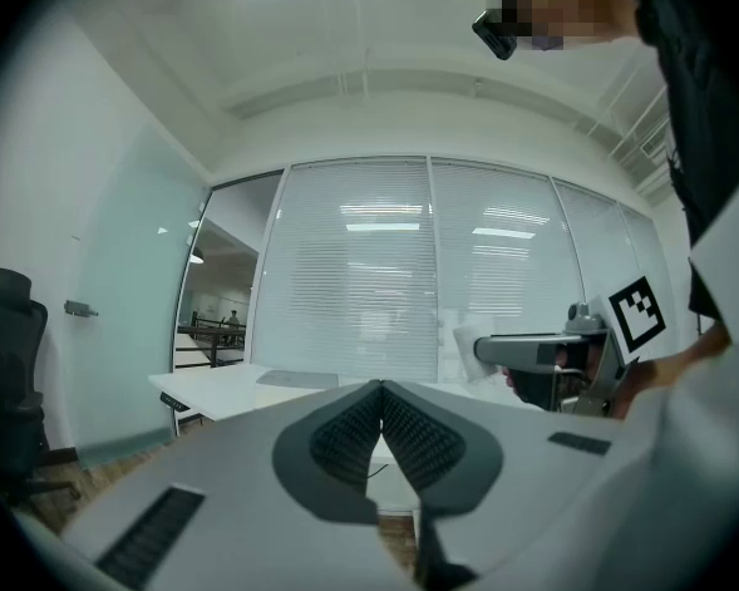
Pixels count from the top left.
Along the camera's viewing axis, point (403, 215) is 110 centimeters out.
Comparing point (510, 241) with point (360, 142), the nearer to the camera is point (510, 241).
Between point (510, 241) and point (360, 142), the distance is 132 centimeters.
The distance between the lens and point (382, 207) is 113 centimeters.
